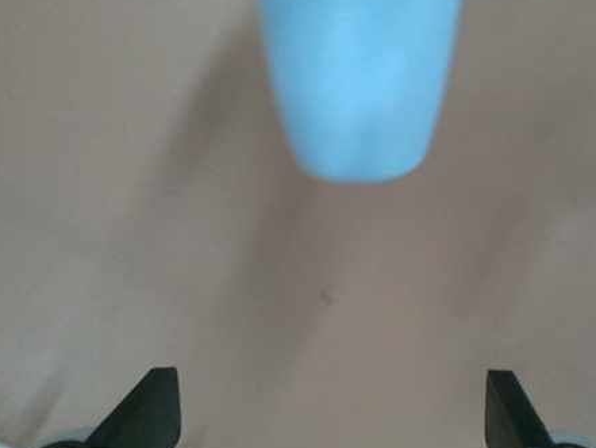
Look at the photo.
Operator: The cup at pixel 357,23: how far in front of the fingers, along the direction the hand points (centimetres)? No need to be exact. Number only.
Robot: 9
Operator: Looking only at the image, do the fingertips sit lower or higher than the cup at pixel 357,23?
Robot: lower
